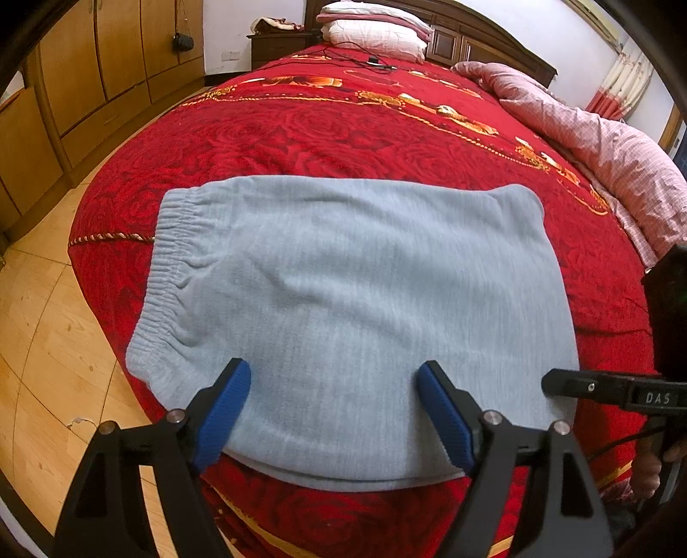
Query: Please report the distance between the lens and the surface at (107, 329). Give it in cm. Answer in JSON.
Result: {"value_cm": 15.5}
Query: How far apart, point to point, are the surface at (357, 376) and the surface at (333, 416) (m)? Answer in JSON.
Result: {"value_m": 0.021}
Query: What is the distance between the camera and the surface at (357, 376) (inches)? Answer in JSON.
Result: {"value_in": 4.4}
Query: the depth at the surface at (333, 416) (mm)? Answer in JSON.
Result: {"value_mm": 101}
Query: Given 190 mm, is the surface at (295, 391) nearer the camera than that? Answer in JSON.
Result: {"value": true}
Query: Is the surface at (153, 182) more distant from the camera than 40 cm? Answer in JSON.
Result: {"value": false}
